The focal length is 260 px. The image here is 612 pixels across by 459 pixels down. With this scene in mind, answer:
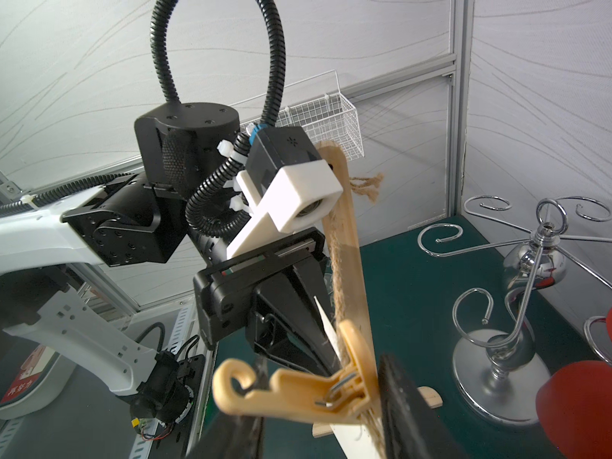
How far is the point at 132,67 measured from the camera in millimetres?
490

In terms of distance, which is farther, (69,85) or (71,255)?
(69,85)

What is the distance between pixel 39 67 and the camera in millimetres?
478

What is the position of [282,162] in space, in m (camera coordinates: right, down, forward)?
(-0.011, -0.030, 0.122)

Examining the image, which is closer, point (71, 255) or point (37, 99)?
point (71, 255)

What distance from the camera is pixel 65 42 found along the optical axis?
0.462m

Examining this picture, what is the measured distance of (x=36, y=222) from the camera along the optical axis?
0.237m

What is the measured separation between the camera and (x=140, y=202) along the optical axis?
0.218 meters

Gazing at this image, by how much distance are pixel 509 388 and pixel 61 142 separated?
93.6cm

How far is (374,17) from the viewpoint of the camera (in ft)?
1.588

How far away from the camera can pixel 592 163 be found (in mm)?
342

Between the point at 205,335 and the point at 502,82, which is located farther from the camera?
the point at 502,82

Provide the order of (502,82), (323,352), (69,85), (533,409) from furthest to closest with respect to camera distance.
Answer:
(69,85)
(502,82)
(533,409)
(323,352)

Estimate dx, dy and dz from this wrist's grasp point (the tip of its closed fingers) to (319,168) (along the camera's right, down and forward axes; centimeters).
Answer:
(0.1, -7.7, 3.0)

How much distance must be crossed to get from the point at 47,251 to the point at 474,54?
73.0 centimetres

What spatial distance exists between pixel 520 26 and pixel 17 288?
0.772 meters

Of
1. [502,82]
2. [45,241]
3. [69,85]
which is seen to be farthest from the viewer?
[69,85]

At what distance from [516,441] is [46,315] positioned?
2.235 feet

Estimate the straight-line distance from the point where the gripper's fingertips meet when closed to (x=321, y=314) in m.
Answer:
0.064

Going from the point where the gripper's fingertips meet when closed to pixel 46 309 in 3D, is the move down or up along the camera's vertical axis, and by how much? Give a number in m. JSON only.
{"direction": "down", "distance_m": 0.047}

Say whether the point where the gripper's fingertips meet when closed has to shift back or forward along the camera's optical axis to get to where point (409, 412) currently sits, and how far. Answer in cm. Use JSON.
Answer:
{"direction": "back", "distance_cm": 3.3}

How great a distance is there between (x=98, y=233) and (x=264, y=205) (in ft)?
0.566

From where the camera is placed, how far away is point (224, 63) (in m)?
0.503

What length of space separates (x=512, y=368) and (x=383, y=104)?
1.697 ft

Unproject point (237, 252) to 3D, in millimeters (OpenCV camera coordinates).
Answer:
(-45, 14, 174)

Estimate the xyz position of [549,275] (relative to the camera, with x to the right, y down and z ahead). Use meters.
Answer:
(0.256, 0.045, 0.257)

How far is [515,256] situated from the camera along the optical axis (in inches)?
11.10
